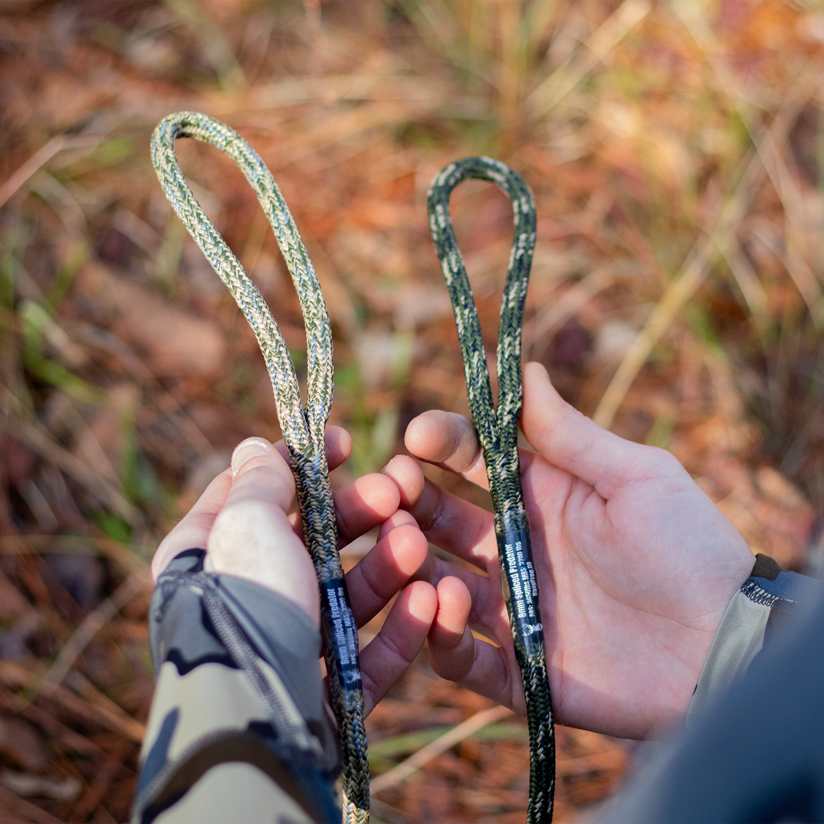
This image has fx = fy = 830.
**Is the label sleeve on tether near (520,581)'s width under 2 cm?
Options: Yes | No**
Yes

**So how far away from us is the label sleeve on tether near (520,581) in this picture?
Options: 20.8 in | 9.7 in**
9.7 in

